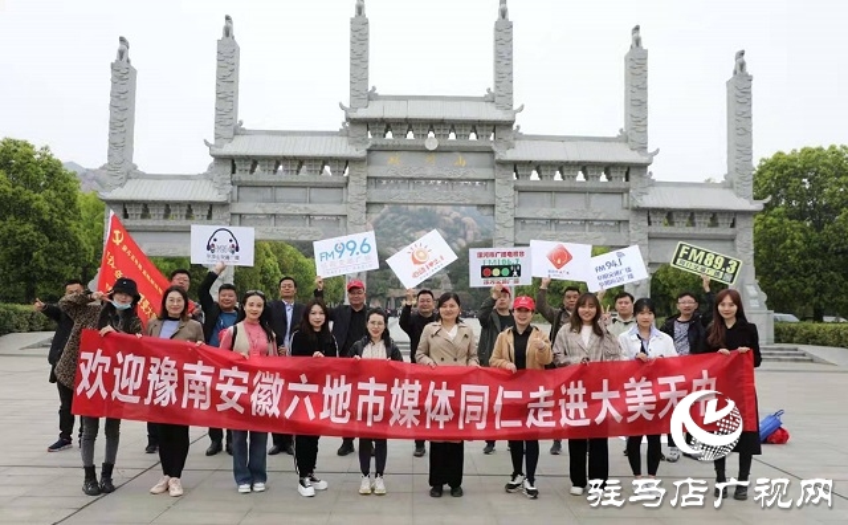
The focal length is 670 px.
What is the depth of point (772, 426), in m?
7.961
